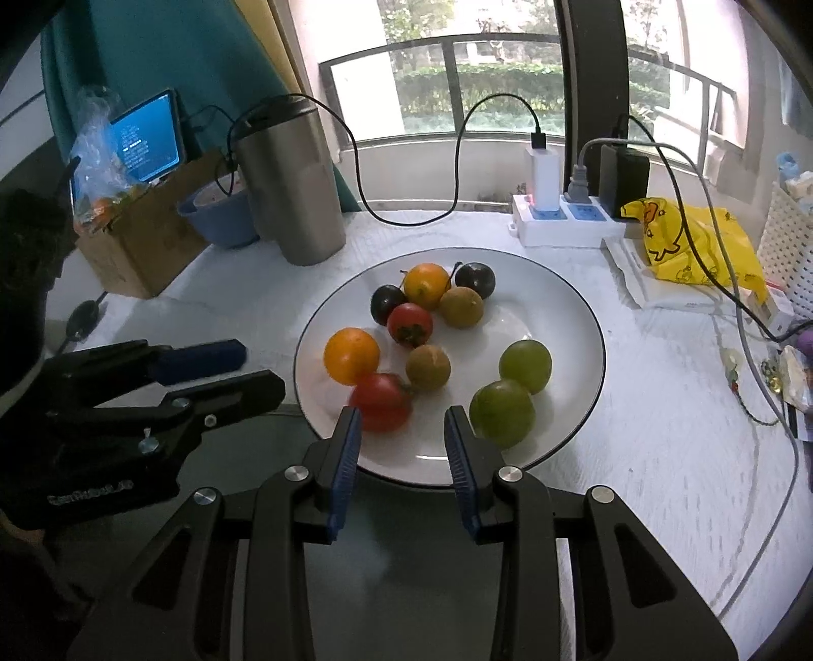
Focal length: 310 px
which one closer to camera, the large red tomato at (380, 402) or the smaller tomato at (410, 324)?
the large red tomato

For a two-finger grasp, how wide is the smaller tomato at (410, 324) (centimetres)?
2.6cm

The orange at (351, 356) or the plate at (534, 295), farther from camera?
the plate

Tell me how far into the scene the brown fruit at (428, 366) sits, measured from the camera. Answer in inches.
6.4in

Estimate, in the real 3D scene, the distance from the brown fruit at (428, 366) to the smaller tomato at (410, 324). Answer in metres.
0.031m

